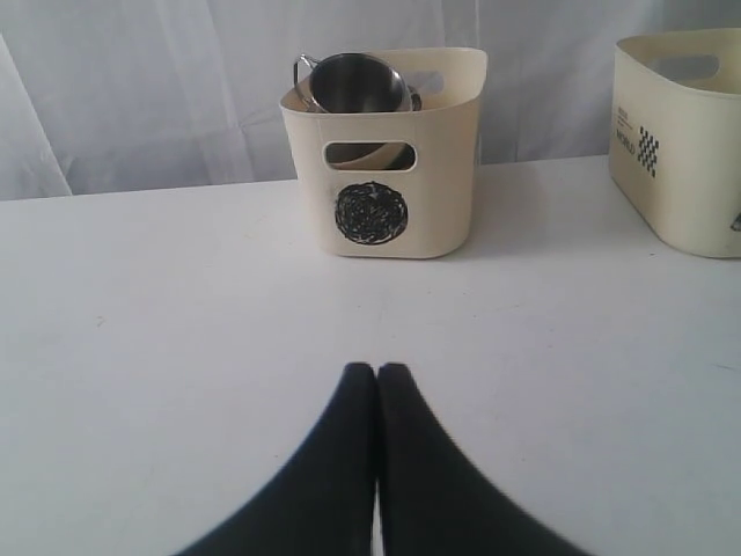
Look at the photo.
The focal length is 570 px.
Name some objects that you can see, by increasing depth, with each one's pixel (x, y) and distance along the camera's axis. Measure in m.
- beige storage basket: [675, 146]; 0.461 m
- beige storage basket: [423, 211]; 0.490 m

